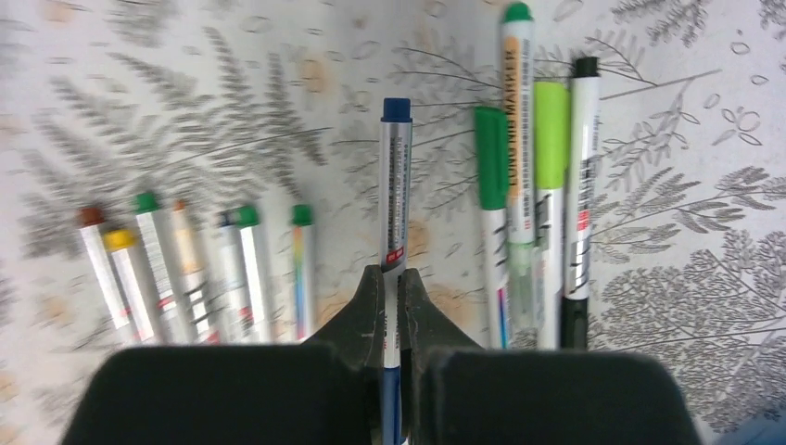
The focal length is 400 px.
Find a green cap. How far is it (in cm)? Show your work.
Pixel: (489, 116)
Edge pixels: (489, 107), (494, 209)
Size in pixels = √((494 - 489)² + (209 - 107)²) = 102 px
Physical size ≈ 4.1 cm
Depth = focal length · physical size / size in pixels = 400 · 4.1 / 102 = 16.1 cm
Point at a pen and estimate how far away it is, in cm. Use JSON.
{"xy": [585, 82], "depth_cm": 15.1}
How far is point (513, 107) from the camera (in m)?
0.154
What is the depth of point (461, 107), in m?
0.165
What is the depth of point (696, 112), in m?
0.161
